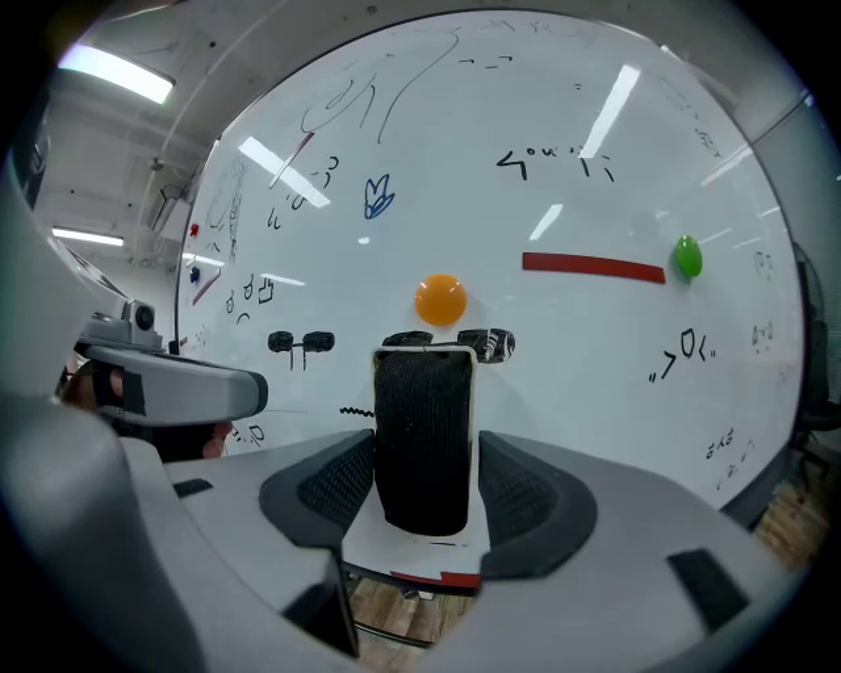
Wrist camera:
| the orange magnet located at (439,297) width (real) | 2.9cm. |
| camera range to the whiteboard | 11.8cm. |
